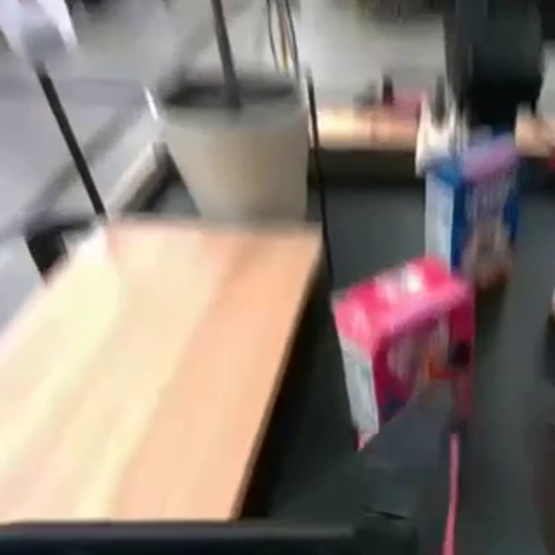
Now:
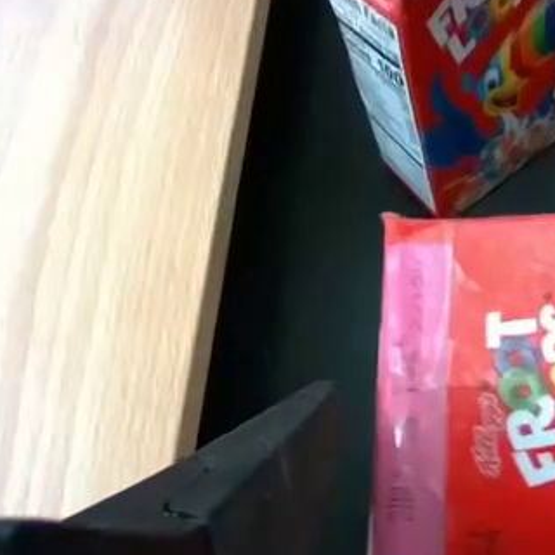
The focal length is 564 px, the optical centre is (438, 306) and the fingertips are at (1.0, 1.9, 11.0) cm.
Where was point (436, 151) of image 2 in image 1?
[383, 414]
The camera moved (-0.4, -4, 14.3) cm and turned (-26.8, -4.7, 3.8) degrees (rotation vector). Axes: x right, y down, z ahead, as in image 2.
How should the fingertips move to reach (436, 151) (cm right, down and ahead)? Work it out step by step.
Match in image 1: (383, 414)
Lens distortion: small
Without the rotation = (383, 414) rotated by (26.8, 4.7, -3.8) degrees = (428, 147)
Parallax in x = 428 - 436 = -8 px, too small to triangulate
Estimated depth: about 18.9 cm
Right of the camera = (x - centre x) * depth / focal length = (436 - 438) * 18.9 / 564 = -0.1 cm
Down from the camera = (y - centre y) * depth / focal length = (151 - 306) * 18.9 / 564 = -5.2 cm
Offset = (right, down, depth) - fingertips = (-0.1, -5.2, 18.9) - (1.0, 1.9, 11.0) = (-1.1, -7.1, 7.9) cm
Between the fingers? no
